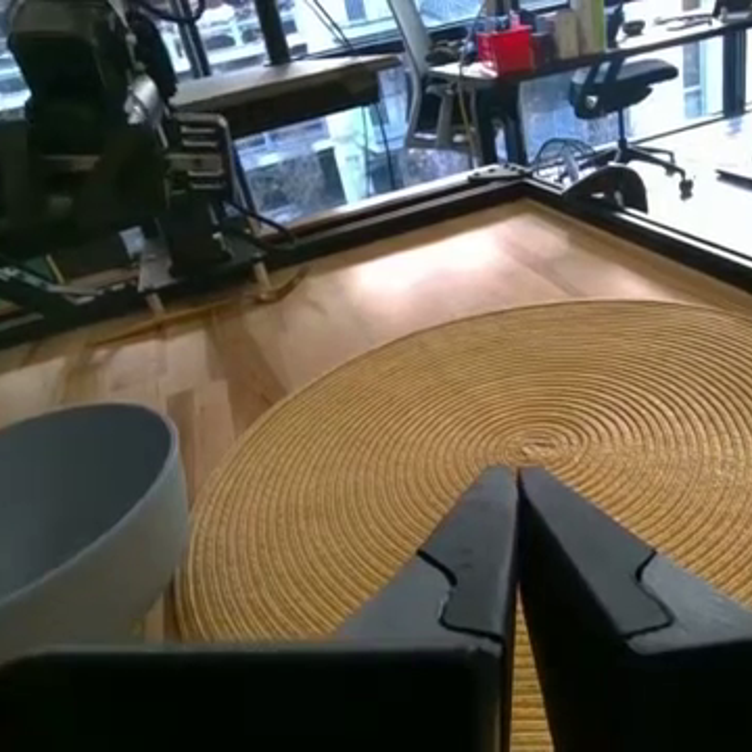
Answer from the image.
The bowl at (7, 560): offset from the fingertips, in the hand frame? It's 215mm to the left, 129mm down and 161mm forward.
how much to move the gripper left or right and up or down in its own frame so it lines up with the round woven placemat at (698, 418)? In the gripper frame, pointing the fingers straight at the round woven placemat at (698, 418) calls for a shift of 118mm to the right and 91mm down.
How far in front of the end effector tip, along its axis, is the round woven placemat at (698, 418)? It's 236mm.
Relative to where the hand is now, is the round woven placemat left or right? The round woven placemat? right.
